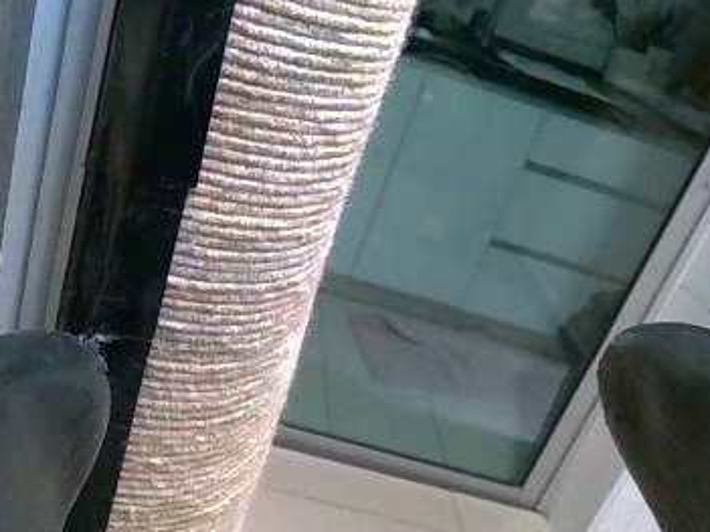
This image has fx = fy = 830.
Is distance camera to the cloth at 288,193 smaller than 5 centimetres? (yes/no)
No.
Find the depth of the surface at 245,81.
Approximately 8.1 centimetres.
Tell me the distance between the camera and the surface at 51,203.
Approximately 9.3 centimetres.
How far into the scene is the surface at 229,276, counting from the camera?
Approximately 9.2 centimetres.
